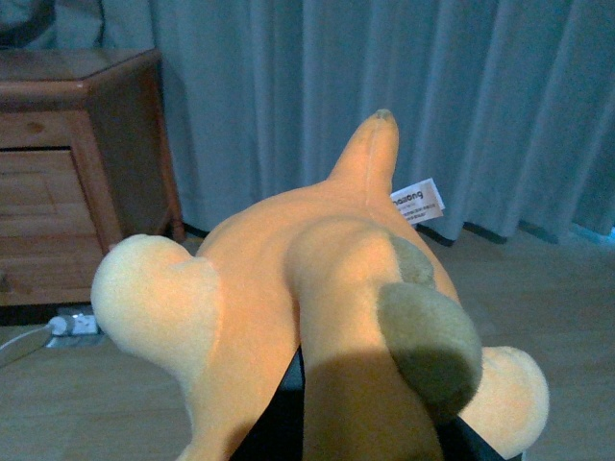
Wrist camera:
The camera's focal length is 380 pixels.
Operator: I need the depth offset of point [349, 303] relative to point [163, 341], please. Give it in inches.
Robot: -2in
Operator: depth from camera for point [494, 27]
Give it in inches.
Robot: 29in
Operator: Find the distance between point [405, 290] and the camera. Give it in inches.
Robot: 3in
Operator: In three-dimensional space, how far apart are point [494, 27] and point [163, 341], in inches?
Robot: 34in
